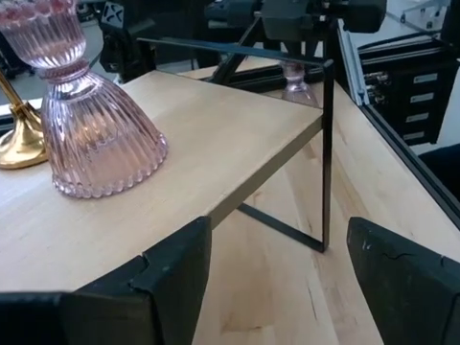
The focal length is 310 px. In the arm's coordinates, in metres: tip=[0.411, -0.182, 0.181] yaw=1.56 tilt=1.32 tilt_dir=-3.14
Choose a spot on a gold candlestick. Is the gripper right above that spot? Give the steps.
Gold candlestick: pixel (16, 152)
Spot straight below the gripper: (282, 257)
Error right in the image: about -0.166 m
Error up in the image: about 0.095 m
Image right, in the arm's axes = (cos(yaw), sin(yaw)) = (cos(1.56), sin(1.56)) = (0.011, 1.000)
Image up, in the arm's axes = (-sin(yaw), cos(yaw)) = (-1.000, 0.011)
Move = error right * image right + error up * image up = -0.166 * (0.011, 1.000) + 0.095 * (-1.000, 0.011) = (-0.097, -0.165) m
Target = tip + move = (0.411, -0.182) + (-0.097, -0.165) = (0.314, -0.347) m
Length of the move = sqrt((-0.097)^2 + (-0.165)^2) = 0.191 m
Lined up (within 0.02 m)? 0.191 >= 0.02, so no
